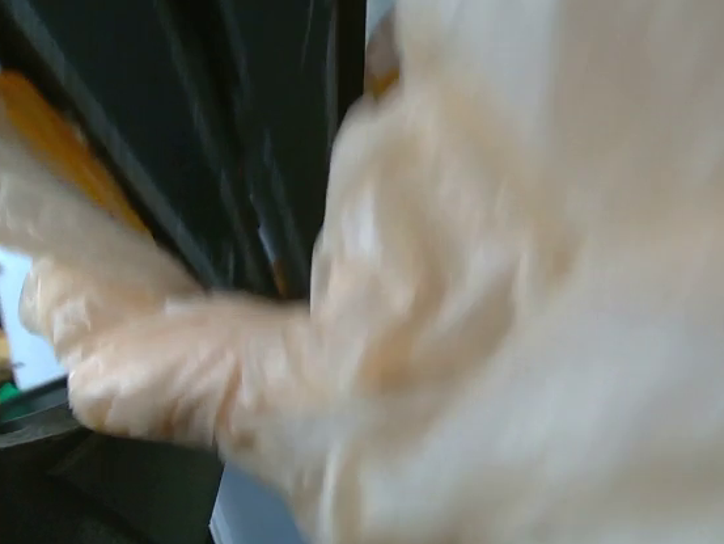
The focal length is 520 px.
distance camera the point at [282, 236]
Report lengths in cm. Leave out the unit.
7.5
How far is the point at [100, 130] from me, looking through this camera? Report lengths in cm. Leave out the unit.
6.8
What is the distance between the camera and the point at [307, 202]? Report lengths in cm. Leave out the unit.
7.5
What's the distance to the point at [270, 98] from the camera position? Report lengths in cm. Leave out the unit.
7.1
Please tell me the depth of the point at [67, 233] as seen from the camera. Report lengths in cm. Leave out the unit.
7.4
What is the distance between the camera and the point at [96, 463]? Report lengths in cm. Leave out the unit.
7.5
